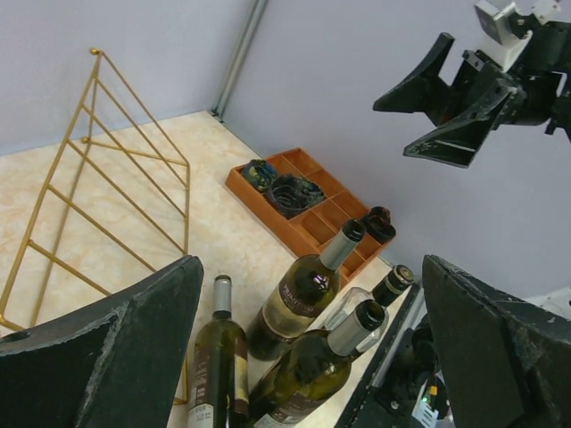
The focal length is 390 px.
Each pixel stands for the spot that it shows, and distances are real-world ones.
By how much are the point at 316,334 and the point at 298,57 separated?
2.388 feet

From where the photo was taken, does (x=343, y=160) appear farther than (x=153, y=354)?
Yes

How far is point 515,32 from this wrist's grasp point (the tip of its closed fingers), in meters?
0.389

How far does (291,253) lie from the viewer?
811mm

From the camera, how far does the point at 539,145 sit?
2.396 feet

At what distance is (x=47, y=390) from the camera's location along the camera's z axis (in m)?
0.066

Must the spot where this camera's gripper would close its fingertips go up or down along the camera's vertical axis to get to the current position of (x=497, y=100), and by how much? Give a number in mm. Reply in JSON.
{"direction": "up", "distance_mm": 136}

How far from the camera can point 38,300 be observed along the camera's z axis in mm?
536

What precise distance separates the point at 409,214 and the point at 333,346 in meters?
0.605

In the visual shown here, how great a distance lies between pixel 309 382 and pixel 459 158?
0.301 meters

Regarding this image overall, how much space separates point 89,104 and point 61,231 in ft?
0.931

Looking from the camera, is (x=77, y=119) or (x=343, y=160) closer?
(x=77, y=119)

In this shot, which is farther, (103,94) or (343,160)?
(343,160)

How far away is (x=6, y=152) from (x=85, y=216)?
187 millimetres

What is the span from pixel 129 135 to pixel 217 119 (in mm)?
308

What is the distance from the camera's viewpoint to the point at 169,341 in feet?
0.391

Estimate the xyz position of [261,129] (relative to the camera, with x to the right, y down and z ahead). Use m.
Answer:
(-0.064, -0.234, 1.079)

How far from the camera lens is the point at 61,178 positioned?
697 mm

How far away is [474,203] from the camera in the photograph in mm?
839

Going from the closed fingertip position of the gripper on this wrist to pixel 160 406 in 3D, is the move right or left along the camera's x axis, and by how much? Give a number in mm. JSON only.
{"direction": "left", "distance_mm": 45}

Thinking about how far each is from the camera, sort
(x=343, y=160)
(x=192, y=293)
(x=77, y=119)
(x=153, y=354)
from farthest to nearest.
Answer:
(x=343, y=160)
(x=77, y=119)
(x=192, y=293)
(x=153, y=354)

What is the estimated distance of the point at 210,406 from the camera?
46.9 cm

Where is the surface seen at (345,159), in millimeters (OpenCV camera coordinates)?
(154, -139, 972)

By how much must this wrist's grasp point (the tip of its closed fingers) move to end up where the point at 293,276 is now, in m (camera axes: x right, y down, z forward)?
(0.002, 0.064, 0.364)

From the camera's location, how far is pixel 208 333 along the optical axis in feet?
1.787

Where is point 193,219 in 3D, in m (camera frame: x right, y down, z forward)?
(-0.178, 0.011, 0.762)

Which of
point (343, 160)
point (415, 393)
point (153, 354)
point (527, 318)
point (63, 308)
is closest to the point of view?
point (527, 318)
